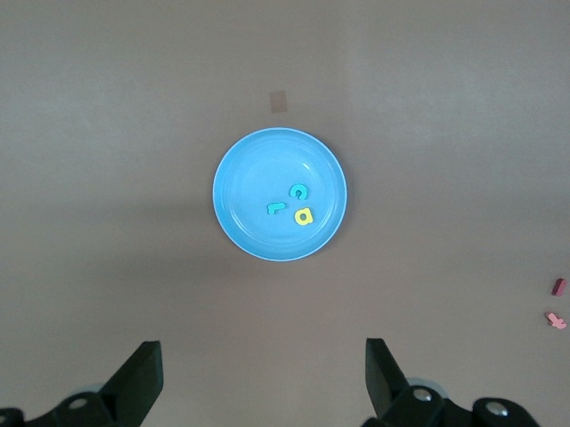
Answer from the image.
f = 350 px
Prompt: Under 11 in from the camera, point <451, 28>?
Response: No.

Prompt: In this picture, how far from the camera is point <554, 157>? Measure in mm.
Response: 497

